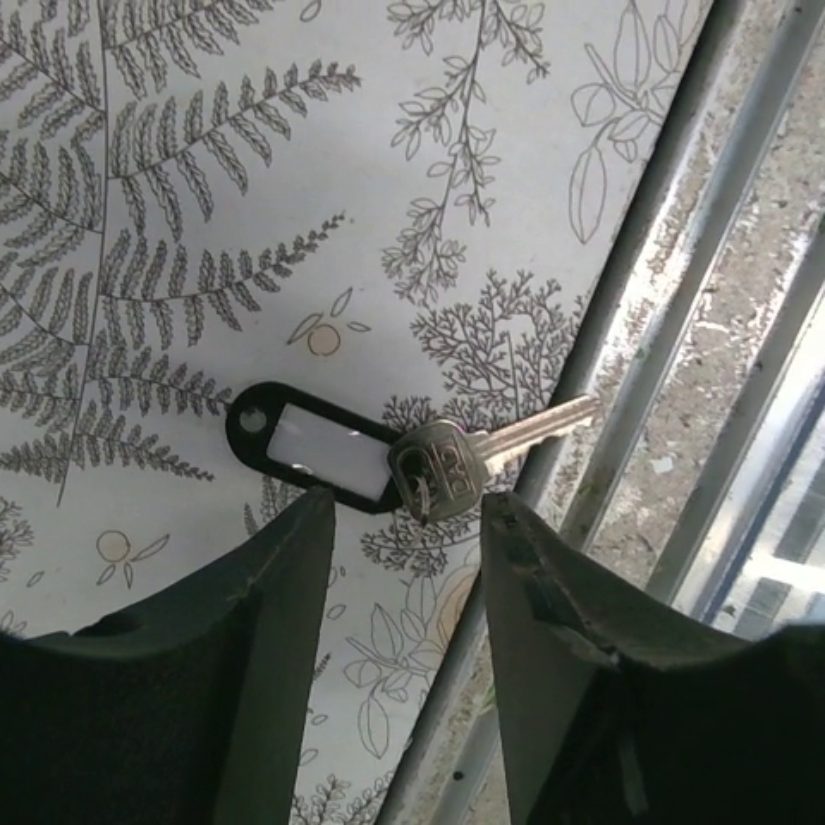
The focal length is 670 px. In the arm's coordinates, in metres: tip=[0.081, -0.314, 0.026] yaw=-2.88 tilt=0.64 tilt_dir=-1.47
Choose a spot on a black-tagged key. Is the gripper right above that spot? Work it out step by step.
Black-tagged key: at (365, 461)
Going straight down, the gripper lands at: (398, 486)
Gap right in the image ≈ -0.008 m
Gap up in the image ≈ 0.005 m
Image right, in the arm's axes = (cos(yaw), sin(yaw)) = (cos(-2.88), sin(-2.88)) = (-0.966, -0.259)
Image up, in the arm's axes = (-sin(yaw), cos(yaw)) = (0.259, -0.966)
Move = gap right × image right + gap up × image up = -0.008 × (-0.966, -0.259) + 0.005 × (0.259, -0.966) = (0.009, -0.003) m
Target = tip + move = (0.081, -0.314) + (0.009, -0.003) = (0.090, -0.317) m
Length of the move = √(0.009² + (-0.003)²) = 0.009 m
Lined up (within 0.02 m)? 0.009 < 0.02, so yes
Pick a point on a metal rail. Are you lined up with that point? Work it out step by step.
Metal rail: at (695, 293)
Going straight down, the gripper lands at: (398, 486)
Gap right in the image ≈ 0.071 m
Gap up in the image ≈ 0.046 m
Image right, in the arm's axes = (cos(yaw), sin(yaw)) = (cos(-2.88), sin(-2.88)) = (-0.966, -0.259)
Image up, in the arm's axes = (-sin(yaw), cos(yaw)) = (0.259, -0.966)
Move = gap right × image right + gap up × image up = 0.071 × (-0.966, -0.259) + 0.046 × (0.259, -0.966) = (-0.057, -0.063) m
Target = tip + move = (0.081, -0.314) + (-0.057, -0.063) = (0.024, -0.377) m
Length of the move = √((-0.057)² + (-0.063)²) = 0.085 m
Lined up (within 0.02 m)? 0.085 ≥ 0.02, so no
